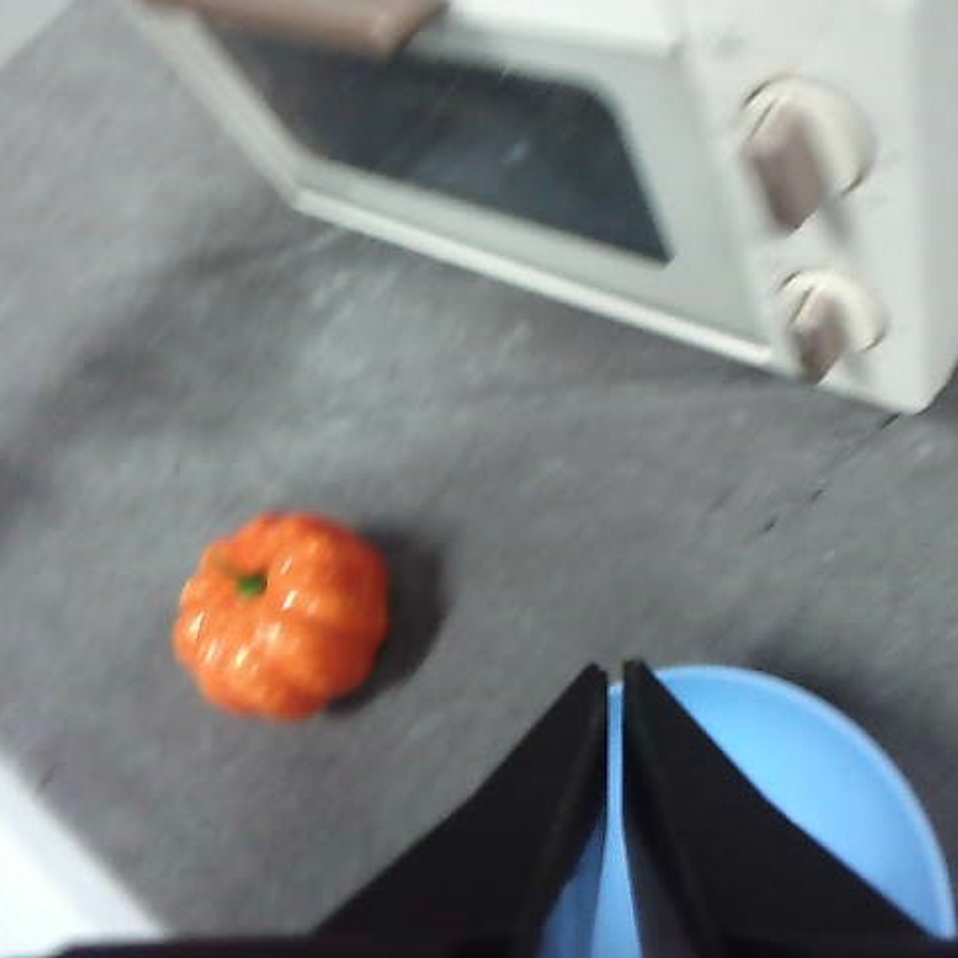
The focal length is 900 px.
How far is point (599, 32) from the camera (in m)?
0.26
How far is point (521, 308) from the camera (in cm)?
44.9
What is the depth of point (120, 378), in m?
0.51
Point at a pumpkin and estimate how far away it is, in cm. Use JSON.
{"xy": [280, 613], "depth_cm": 34.0}
